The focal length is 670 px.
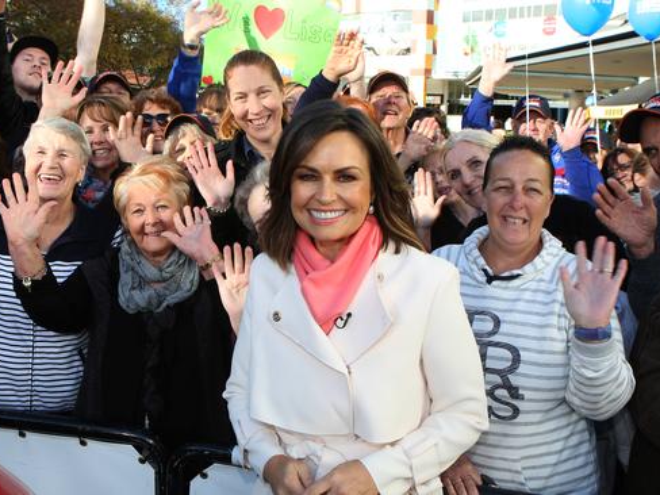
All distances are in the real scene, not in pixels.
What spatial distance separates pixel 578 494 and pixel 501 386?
442 mm

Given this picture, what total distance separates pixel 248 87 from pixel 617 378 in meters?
2.43

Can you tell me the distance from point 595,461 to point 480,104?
12.4 feet

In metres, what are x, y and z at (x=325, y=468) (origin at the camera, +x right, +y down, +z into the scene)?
(-0.01, 0.59, 1.80)

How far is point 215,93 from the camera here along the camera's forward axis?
5.80 m

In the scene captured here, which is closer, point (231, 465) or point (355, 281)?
point (355, 281)

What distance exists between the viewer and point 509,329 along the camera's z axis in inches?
83.2

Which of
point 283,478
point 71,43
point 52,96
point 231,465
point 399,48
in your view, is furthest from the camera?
point 399,48

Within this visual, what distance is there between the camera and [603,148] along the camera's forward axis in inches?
346

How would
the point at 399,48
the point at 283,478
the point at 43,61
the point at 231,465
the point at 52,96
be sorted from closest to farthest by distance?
the point at 283,478, the point at 231,465, the point at 52,96, the point at 43,61, the point at 399,48

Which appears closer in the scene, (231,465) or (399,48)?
(231,465)

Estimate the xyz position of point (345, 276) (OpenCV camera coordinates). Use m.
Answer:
(0.04, 0.08, 1.85)

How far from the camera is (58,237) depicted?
289cm

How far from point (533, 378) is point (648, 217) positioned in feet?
3.61

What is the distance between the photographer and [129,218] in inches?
107

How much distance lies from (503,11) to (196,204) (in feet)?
129

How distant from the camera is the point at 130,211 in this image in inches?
108

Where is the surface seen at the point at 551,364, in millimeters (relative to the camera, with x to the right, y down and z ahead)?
(678, 359, 2064)

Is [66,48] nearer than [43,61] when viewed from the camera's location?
No

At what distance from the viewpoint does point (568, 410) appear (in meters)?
2.14

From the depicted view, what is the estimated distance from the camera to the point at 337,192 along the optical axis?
184cm

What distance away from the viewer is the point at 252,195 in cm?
299

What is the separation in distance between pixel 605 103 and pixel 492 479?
16555 millimetres
